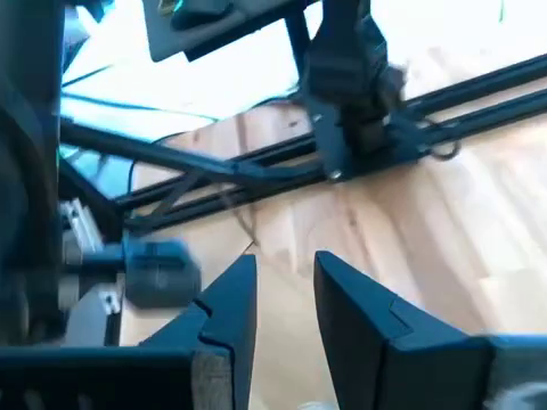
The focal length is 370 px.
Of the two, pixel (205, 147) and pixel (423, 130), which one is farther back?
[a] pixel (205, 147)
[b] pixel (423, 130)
a
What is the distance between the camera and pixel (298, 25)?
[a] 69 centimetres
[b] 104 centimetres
a
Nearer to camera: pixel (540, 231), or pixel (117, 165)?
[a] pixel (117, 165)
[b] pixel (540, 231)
b
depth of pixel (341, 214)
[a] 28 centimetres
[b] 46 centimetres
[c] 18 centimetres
b
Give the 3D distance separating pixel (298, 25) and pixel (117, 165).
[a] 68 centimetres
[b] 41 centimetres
b
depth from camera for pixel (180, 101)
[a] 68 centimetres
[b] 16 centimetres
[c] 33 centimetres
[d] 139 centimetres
a
